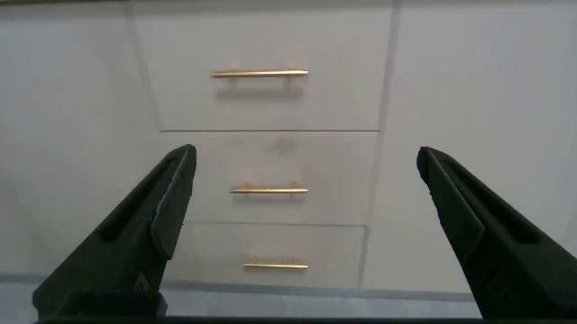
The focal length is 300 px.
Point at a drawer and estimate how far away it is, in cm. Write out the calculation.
Position in the image: (321, 37)
Edges: (147, 65), (384, 65)
Apparent size = 384 - 147 = 237 px
Real size ≈ 36.8 cm
Depth = focal length · real size / apparent size = 300 · 36.8 / 237 = 46.6 cm
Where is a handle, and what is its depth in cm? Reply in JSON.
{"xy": [253, 73], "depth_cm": 45.2}
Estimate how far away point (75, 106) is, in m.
0.52
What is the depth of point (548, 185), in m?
0.54
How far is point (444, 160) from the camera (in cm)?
11.2
